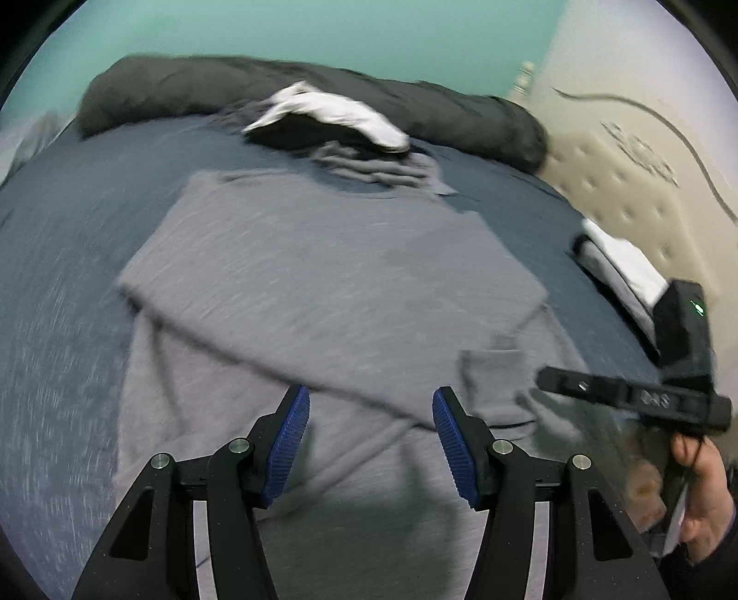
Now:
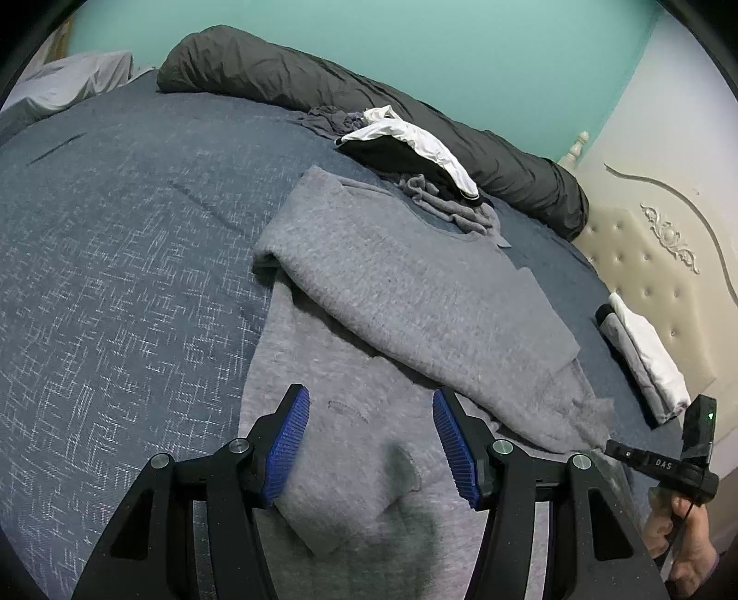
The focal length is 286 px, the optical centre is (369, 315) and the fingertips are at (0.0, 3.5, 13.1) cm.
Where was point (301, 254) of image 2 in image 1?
[151, 277]
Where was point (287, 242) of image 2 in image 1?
[141, 267]
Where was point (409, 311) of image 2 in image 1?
[278, 302]
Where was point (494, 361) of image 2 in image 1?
[400, 338]
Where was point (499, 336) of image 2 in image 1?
[411, 303]
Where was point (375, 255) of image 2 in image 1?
[248, 248]
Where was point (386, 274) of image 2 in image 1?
[258, 266]
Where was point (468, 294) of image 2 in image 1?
[370, 260]
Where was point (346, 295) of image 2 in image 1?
[195, 306]
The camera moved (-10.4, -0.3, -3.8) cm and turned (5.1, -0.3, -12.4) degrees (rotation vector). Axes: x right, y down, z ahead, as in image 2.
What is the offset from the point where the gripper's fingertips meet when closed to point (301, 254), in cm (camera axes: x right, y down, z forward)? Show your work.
Same point in image 1: (151, 277)
Lens distortion: too large to triangulate
Depth by eye ~ 21.0 cm
Right of the camera ~ -5.2 cm
Down from the camera ~ -4.6 cm
Offset = (right, down, depth) - fingertips = (-5.2, -4.6, 21.0) - (0.0, 3.5, 13.1) = (-5.2, -8.1, 7.9) cm
Between the fingers? no
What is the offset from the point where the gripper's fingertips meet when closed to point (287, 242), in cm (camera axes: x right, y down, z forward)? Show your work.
Same point in image 1: (141, 267)
Lens distortion: too large to triangulate
Depth by eye ~ 21.2 cm
Right of the camera ~ -6.4 cm
Down from the camera ~ -5.7 cm
Offset = (right, down, depth) - fingertips = (-6.4, -5.7, 21.2) - (0.0, 3.5, 13.1) = (-6.4, -9.2, 8.1) cm
Between the fingers? no
